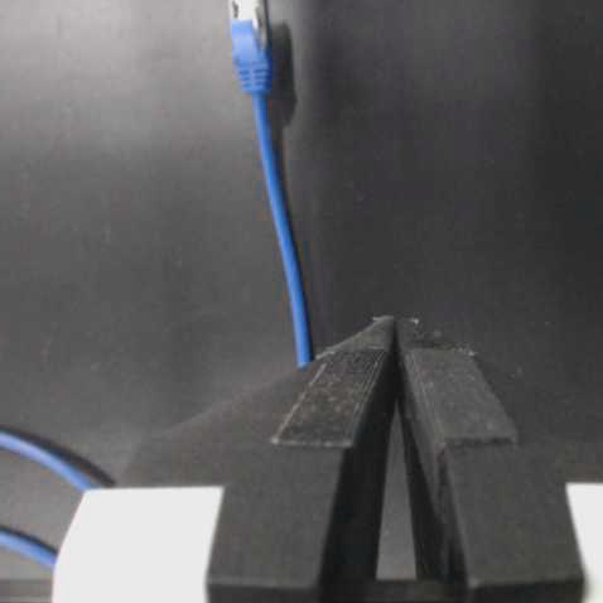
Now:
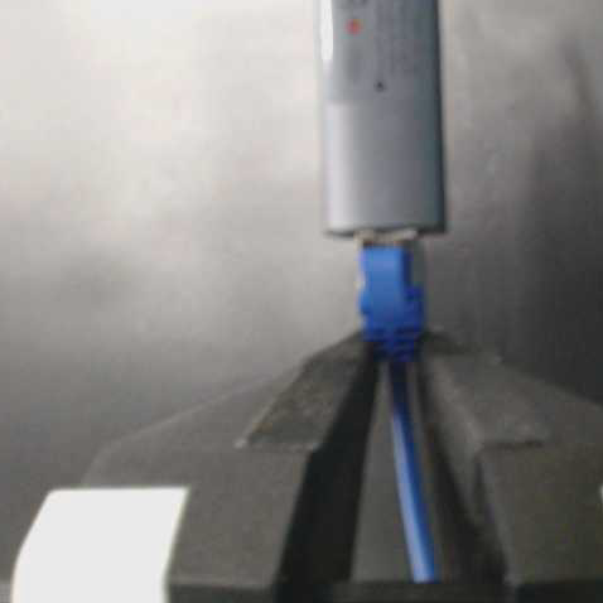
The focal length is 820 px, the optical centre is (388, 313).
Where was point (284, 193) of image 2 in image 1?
out of view
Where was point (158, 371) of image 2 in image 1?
[76, 32]
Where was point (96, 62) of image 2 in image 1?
out of view
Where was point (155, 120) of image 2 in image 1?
out of view
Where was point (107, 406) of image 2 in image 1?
[37, 61]
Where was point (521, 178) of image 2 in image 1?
out of view
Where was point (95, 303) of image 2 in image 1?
out of view
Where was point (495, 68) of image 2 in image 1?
out of view
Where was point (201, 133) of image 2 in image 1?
out of view
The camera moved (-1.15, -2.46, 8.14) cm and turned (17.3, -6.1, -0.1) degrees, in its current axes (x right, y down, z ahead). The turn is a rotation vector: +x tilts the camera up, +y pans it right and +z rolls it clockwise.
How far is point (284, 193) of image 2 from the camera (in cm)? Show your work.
Same point in image 1: out of view, so can't triangulate
Depth ≈ 24.8 cm
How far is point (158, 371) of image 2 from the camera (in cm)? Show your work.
Same point in image 1: (76, 32)
Lens distortion: small
Corrected for the turn = (76, 32) rotated by (-17.3, 6.1, 0.1) degrees = (187, 294)
Disparity in y = 294 − 371 = -77 px
Pixels from centre = 294 − 313 = -19 px
Depth = (focal length × move down − pixels from centre × move ahead) ÷ disparity = (820 × (-2.46) − (-19) × 8.14) ÷ (-77) = (-2017.2 − (-154.66)) ÷ (-77) = -1862.54 ÷ (-77) = 24.2 cm
